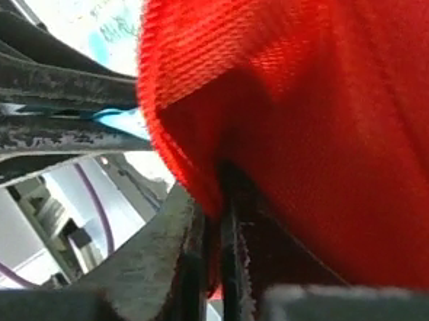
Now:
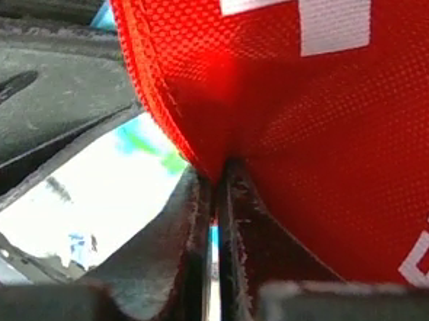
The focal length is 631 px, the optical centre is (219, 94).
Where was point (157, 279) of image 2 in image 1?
on the gripper
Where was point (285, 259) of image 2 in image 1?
on the gripper
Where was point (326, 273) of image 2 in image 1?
on the gripper
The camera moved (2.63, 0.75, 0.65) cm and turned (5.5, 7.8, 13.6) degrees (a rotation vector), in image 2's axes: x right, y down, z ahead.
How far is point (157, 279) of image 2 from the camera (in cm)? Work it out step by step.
In image 1: it moves with the camera, so can't triangulate
Depth by eye ≈ 7.8 cm
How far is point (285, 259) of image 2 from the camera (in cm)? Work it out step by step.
In image 1: it moves with the camera, so can't triangulate
Depth by eye ≈ 8.5 cm
